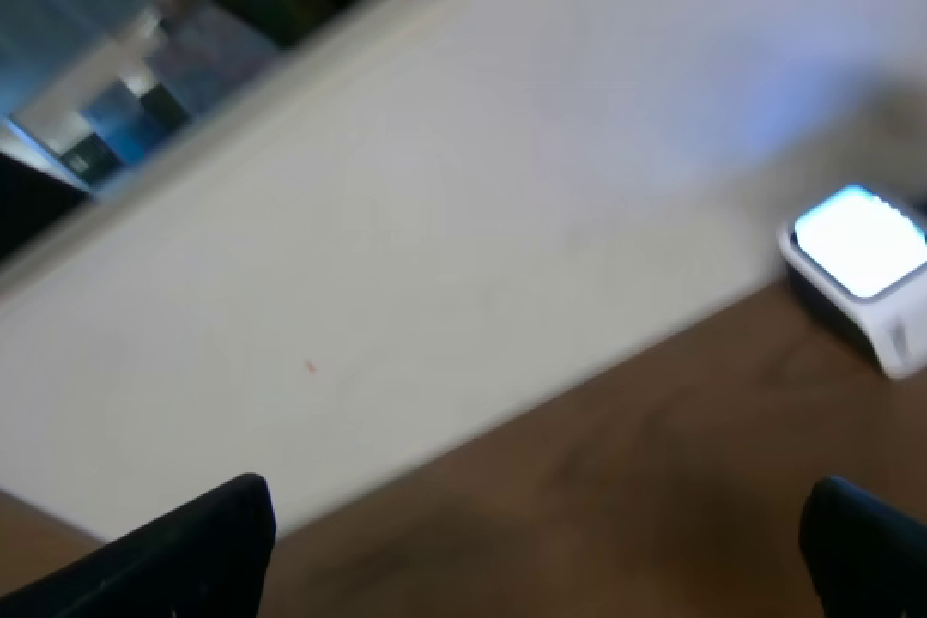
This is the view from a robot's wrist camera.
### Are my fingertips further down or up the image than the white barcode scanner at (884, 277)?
In the image, the fingertips appear further down.

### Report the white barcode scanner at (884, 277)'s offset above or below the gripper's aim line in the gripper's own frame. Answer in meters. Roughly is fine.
The gripper should go 0.08 m down.

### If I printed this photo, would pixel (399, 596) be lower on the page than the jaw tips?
Yes.

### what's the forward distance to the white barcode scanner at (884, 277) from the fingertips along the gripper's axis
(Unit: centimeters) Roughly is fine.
About 29 cm.

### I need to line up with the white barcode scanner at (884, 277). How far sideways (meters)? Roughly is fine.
Best guess: 0.25 m to the right.

